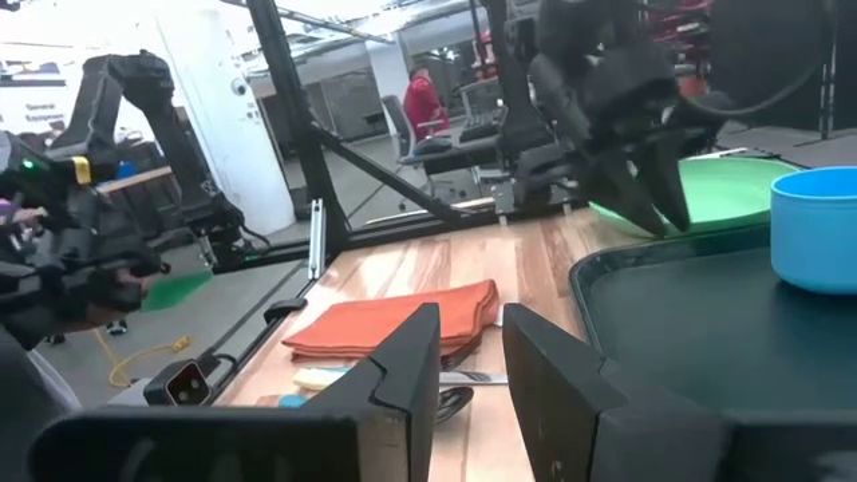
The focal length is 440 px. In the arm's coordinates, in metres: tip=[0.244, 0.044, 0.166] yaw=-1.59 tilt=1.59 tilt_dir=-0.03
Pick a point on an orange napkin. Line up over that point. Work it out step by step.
Orange napkin: pixel (352, 327)
Going straight down, the gripper lands: below the picture
Gap right in the picture ~ -0.139 m
Gap up in the picture ~ 0.344 m
Picture right, in the arm's axes = (cos(yaw), sin(yaw)) = (cos(-1.59), sin(-1.59)) = (-0.019, -1.000)
Picture up, in the arm's axes = (-sin(yaw), cos(yaw)) = (1.000, -0.019)
Move = gap right * picture right + gap up * picture up = -0.139 * (-0.019, -1.000) + 0.344 * (1.000, -0.019) = (0.347, 0.132) m
Target = tip + move = (0.244, 0.044) + (0.347, 0.132) = (0.591, 0.176) m
Length of the move = sqrt(0.347**2 + 0.132**2) = 0.371 m
Lined up already (within 0.02 m)? 0.371 >= 0.02, so no
